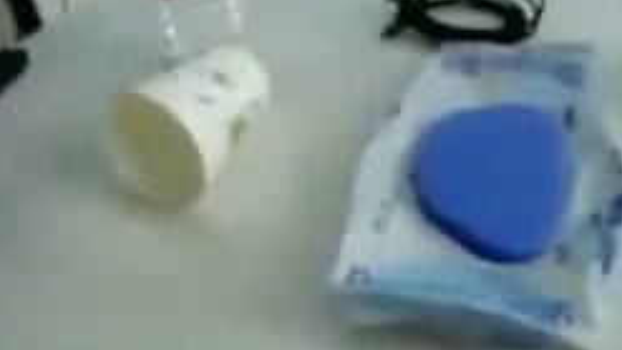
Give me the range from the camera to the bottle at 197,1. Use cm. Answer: 33.7 centimetres
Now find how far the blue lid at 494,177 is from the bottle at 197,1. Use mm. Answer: 246 millimetres
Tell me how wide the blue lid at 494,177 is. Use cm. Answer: 7.7 centimetres
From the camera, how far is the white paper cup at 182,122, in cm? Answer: 23.0 centimetres
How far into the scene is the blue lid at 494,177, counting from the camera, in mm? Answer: 249 millimetres
